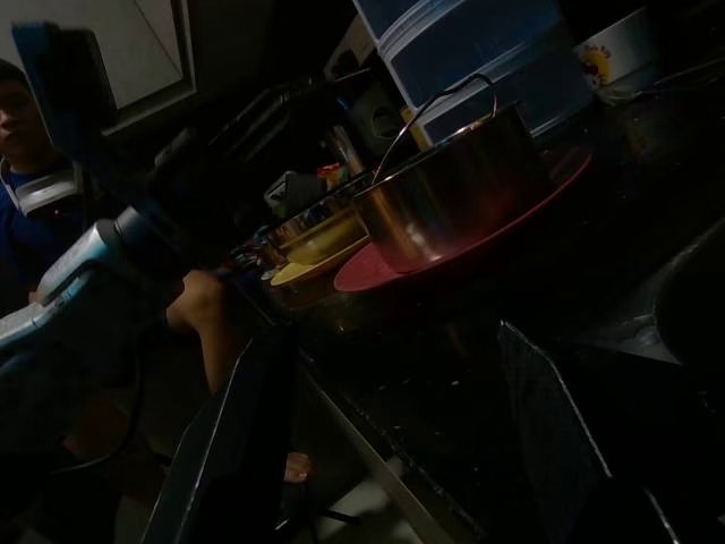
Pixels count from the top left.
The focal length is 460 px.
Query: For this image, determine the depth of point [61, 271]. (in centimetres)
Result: 25.6 cm
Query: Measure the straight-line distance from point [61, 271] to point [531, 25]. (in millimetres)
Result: 583 mm
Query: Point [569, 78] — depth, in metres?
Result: 0.580 m
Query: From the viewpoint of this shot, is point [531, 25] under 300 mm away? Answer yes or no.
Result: No
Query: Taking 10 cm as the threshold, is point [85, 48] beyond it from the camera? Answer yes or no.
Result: Yes
